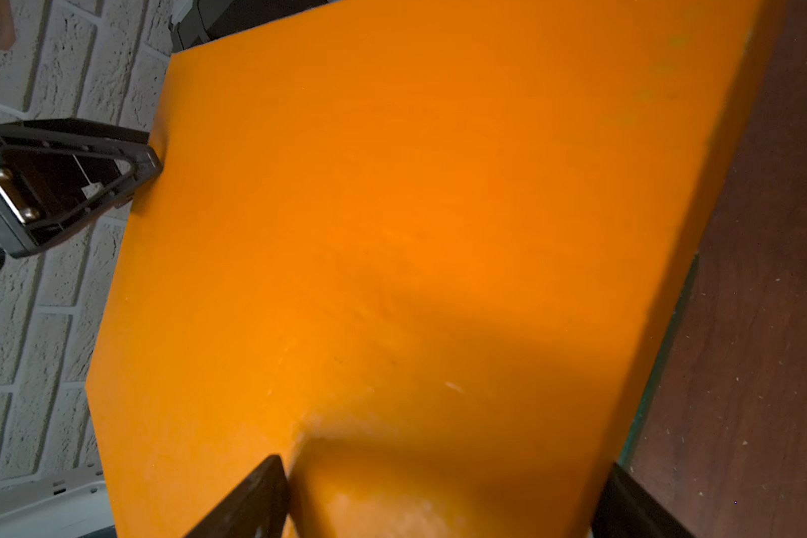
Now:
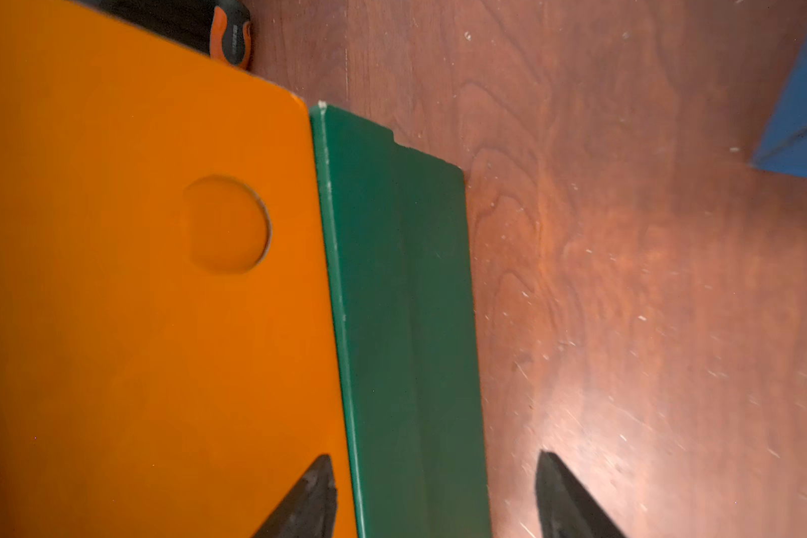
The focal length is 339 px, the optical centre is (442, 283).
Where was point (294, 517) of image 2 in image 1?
on the gripper
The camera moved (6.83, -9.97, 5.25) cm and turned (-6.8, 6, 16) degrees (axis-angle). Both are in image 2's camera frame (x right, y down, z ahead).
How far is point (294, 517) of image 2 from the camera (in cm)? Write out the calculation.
Same point in image 1: it moves with the camera, so can't triangulate
Depth by eye ≈ 7.1 cm
